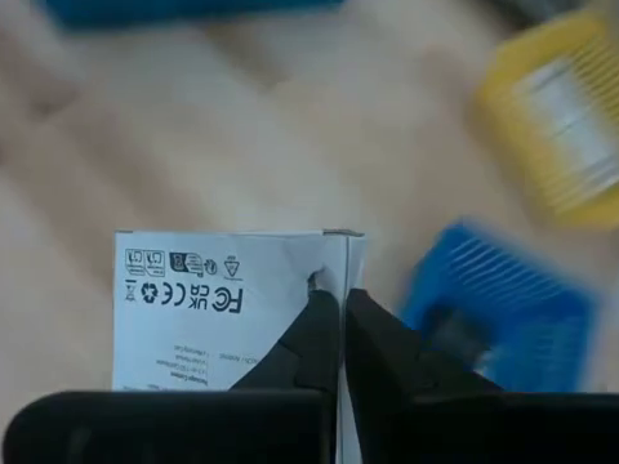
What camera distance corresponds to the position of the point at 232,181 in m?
0.288

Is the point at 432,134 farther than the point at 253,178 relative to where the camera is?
Yes

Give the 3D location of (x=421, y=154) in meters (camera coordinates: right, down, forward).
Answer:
(0.085, -0.059, 0.321)

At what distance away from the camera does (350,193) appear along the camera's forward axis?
11.89 inches

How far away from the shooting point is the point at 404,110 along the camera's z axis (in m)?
0.327

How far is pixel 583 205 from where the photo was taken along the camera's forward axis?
307mm

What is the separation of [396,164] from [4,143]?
0.877ft

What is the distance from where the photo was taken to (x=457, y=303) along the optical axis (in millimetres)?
284

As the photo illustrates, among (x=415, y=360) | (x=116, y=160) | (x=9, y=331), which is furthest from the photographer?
(x=116, y=160)

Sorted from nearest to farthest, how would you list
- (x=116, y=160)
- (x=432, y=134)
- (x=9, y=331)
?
(x=9, y=331), (x=116, y=160), (x=432, y=134)

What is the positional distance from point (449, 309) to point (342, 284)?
0.631ft

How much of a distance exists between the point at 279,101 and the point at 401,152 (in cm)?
9.9

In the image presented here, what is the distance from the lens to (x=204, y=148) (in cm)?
28.9

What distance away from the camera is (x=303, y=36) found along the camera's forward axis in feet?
1.071

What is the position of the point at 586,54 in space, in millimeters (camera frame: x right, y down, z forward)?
(228, -146, 348)

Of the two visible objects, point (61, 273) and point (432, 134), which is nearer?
point (61, 273)

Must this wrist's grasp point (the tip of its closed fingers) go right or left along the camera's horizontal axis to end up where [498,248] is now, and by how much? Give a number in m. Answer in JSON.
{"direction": "right", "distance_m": 0.107}

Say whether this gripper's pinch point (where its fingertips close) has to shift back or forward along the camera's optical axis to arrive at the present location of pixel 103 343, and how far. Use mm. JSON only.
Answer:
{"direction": "forward", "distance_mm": 138}

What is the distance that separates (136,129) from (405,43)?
0.222m

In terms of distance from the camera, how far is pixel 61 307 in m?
0.248

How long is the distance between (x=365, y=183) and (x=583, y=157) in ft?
0.571

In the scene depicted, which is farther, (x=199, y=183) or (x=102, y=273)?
(x=199, y=183)

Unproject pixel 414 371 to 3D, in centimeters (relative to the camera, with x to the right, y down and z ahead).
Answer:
(1.6, 2.2, 6.5)

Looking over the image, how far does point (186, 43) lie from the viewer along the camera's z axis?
30.6 cm

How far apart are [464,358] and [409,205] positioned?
11.1 centimetres

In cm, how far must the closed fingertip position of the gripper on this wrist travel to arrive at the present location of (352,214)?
19.3

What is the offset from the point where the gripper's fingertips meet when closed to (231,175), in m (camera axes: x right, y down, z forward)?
(-0.062, -0.058, 0.179)
